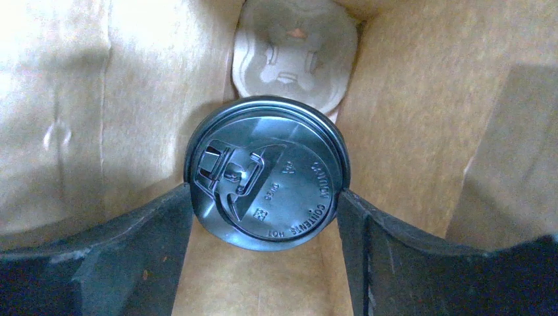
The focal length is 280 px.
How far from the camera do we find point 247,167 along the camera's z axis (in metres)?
0.140

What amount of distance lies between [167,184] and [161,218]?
0.049 meters

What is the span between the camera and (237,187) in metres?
0.142

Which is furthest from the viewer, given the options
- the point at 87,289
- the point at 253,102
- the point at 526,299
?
the point at 253,102

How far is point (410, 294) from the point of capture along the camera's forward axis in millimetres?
65

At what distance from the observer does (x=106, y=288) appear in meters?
0.072

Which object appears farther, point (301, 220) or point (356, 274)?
point (301, 220)

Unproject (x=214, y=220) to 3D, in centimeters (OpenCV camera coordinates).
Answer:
(-3.1, 3.3, 14.4)

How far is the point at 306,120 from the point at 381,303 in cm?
8.5

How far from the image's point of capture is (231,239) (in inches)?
5.88

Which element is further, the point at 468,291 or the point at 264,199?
the point at 264,199

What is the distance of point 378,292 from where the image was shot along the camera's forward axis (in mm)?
85

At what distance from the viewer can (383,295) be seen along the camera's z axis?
0.080 metres

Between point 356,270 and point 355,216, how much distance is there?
0.069ft

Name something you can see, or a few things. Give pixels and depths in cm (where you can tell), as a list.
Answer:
- round black plastic lid [266, 174]: 14.2 cm
- grey moulded-pulp cup carrier [294, 46]

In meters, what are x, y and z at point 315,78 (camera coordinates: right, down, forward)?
(0.033, -0.066, 0.237)

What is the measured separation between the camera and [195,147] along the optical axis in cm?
14.0

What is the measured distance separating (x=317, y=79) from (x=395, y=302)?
0.194m
